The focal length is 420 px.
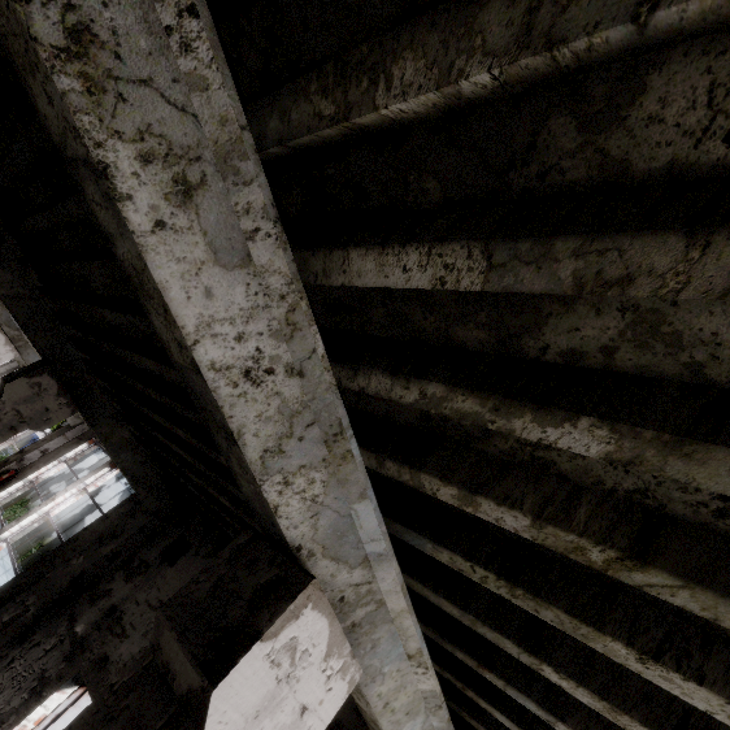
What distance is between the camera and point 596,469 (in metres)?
1.47

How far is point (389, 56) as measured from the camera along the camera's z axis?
103cm

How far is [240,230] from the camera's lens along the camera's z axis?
4.49 ft

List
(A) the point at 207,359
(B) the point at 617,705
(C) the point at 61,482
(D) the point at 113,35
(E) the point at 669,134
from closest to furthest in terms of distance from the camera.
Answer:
(E) the point at 669,134 < (D) the point at 113,35 < (A) the point at 207,359 < (B) the point at 617,705 < (C) the point at 61,482

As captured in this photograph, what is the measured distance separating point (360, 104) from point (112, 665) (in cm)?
713

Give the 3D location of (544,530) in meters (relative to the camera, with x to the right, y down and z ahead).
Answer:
(0.67, 0.61, 1.56)

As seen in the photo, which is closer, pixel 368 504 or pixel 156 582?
pixel 368 504

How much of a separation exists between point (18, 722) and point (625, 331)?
7754 millimetres

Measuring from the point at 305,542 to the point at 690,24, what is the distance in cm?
205

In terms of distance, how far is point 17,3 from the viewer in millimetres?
982

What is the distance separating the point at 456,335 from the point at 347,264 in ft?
1.61

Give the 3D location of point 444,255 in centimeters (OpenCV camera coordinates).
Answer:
(24, -33, 122)

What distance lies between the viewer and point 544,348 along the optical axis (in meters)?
1.36

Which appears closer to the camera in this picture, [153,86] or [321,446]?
[153,86]

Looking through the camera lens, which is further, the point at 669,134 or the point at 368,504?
the point at 368,504

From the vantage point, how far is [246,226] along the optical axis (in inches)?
53.6

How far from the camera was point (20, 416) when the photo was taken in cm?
580

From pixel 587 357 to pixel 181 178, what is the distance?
135cm

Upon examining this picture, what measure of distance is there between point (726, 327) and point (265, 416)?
1.44 m

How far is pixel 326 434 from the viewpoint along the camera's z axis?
5.82ft

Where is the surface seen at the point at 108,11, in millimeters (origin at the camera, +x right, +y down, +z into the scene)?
(-664, -917, 1053)

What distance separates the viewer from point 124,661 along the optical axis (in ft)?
18.0

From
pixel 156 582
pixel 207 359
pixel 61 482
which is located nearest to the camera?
pixel 207 359
